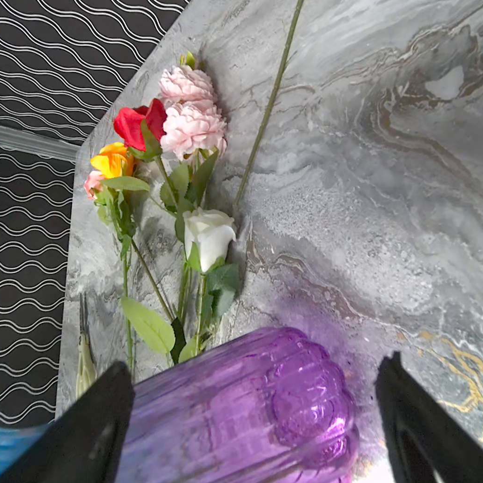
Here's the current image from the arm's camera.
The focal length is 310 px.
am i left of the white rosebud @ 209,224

nope

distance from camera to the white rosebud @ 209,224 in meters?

0.289 m

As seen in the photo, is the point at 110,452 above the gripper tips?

nope

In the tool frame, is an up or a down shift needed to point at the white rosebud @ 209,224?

down

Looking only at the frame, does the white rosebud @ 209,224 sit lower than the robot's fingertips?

nope

